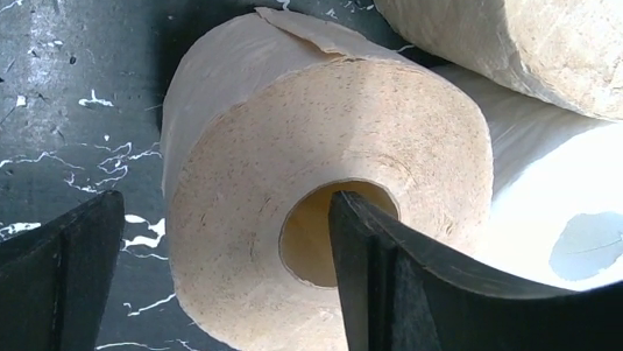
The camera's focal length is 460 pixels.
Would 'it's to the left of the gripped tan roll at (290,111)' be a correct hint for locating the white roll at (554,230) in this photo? no
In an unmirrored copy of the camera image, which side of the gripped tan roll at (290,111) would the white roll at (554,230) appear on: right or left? right
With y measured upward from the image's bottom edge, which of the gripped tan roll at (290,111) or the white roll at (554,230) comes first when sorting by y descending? the gripped tan roll
